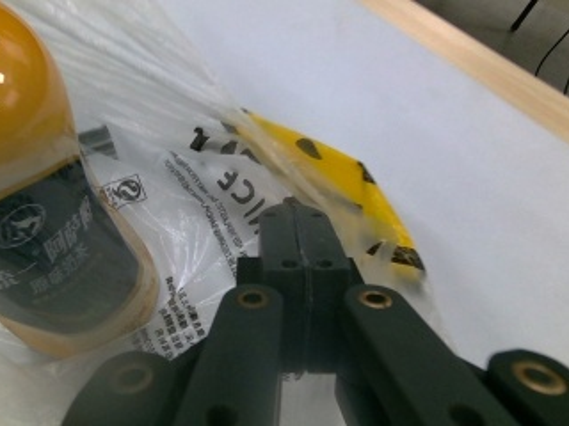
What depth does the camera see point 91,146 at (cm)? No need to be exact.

Point 91,146 is at a depth of 22 cm.

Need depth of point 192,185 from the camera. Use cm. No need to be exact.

Point 192,185 sits 20 cm from the camera.

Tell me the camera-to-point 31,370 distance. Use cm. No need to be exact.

Point 31,370 lies at roughly 16 cm from the camera.

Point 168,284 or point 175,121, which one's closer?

Comparing point 175,121 with point 168,284, the nearer to the camera is point 168,284.

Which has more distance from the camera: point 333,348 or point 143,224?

Between point 143,224 and point 333,348, the greater distance from the camera belongs to point 143,224.

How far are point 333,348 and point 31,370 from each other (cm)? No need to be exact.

The distance of point 333,348 from point 31,370 is about 15 cm.

